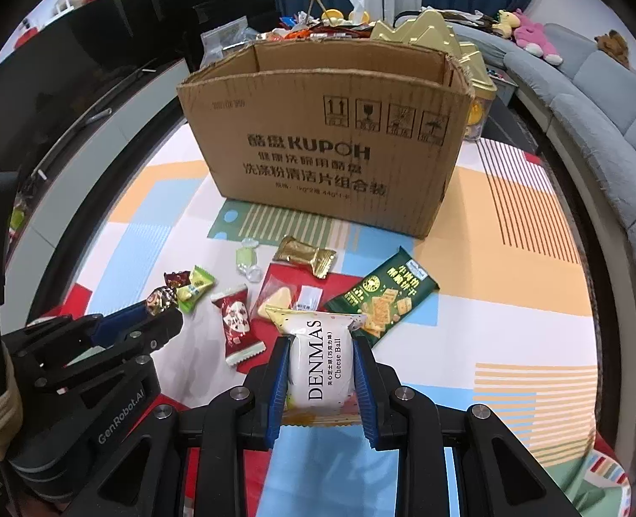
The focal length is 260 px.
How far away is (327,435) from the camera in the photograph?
0.539ft

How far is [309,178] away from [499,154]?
31.4cm

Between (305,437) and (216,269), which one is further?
(216,269)

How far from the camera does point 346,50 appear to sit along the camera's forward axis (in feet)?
0.71

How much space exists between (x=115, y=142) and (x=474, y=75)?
1.41 meters

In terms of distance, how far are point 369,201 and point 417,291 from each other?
86mm

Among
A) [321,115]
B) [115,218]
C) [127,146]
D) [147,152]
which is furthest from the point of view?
[147,152]

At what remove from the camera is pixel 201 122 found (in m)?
0.19

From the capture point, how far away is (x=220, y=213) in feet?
0.95

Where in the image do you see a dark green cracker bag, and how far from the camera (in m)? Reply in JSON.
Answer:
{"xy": [382, 297], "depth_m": 0.207}

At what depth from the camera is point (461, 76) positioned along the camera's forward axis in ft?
0.48

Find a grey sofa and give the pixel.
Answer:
[592,108]

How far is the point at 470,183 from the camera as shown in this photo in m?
0.28

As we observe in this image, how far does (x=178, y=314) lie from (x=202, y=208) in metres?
0.18

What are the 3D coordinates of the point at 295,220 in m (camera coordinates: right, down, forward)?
(-0.024, -0.040, 0.270)

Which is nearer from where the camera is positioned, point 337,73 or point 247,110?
point 337,73

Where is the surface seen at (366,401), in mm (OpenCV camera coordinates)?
(16, 46, 74)

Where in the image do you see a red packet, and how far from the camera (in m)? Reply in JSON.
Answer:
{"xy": [236, 320], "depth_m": 0.200}

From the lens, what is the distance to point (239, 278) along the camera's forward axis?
24.2 cm

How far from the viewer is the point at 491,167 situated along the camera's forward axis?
29.7cm
